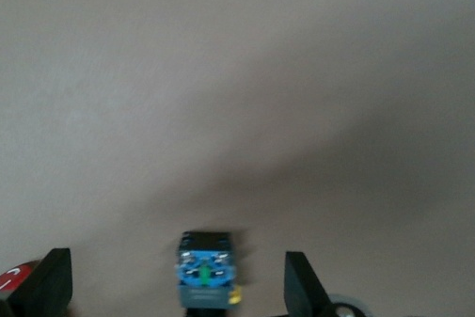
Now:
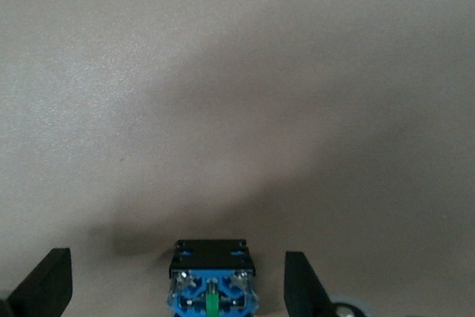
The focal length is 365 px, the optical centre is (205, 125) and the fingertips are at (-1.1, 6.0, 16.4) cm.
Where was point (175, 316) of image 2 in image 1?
[180, 280]
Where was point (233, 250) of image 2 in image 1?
[220, 239]
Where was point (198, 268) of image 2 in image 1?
[196, 250]
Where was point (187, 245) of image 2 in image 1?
[190, 235]
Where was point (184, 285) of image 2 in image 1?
[186, 261]
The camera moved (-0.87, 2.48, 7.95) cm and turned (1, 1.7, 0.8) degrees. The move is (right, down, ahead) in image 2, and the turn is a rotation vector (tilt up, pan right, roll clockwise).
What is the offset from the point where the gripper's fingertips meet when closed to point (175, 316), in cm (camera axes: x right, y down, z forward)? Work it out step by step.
Match in image 1: (180, 280)
Lens distortion: small
Corrected for the turn = (180, 280) rotated by (-1, -1.7, -0.8) degrees = (171, 288)
Shift in y = 288 - 316 = -28 px
Pixels from centre = 288 - 125 = 163 px
Depth = (focal length * move down - pixels from centre * move ahead) / shift = (365 * 2.48 - 163 * 7.95) / (-28) = (905.2 - 1295.85) / (-28) = -390.65 / (-28) = 14.0 cm
Right of the camera = (x - centre x) * depth / focal length = (175 - 205) * 14.0 / 365 = -1.2 cm
Down from the camera = (y - centre y) * depth / focal length = (316 - 125) * 14.0 / 365 = 7.3 cm
Offset = (right, down, depth) - fingertips = (-1.2, 7.3, 14.0) - (-1.1, 6.0, 16.4) = (-0.1, 1.3, -2.4) cm
Between the fingers? maybe
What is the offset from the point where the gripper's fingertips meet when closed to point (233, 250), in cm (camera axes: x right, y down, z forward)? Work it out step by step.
Match in image 1: (220, 239)
Lens distortion: small
Corrected for the turn = (220, 239) rotated by (-1, -1.7, -0.8) degrees = (211, 246)
Shift in x = 211 - 233 = -22 px
Pixels from centre = 211 - 205 = 6 px
Depth = (focal length * move right - pixels from centre * move ahead) / shift = (365 * (-0.87) - 6 * 7.95) / (-22) = (-317.55 - 47.7) / (-22) = -365.25 / (-22) = 16.6 cm
Right of the camera = (x - centre x) * depth / focal length = (233 - 205) * 16.6 / 365 = 1.3 cm
Down from the camera = (y - centre y) * depth / focal length = (250 - 125) * 16.6 / 365 = 5.7 cm
Offset = (right, down, depth) - fingertips = (1.3, 5.7, 16.6) - (-1.1, 6.0, 16.4) = (2.4, -0.3, 0.2) cm
Between the fingers? maybe
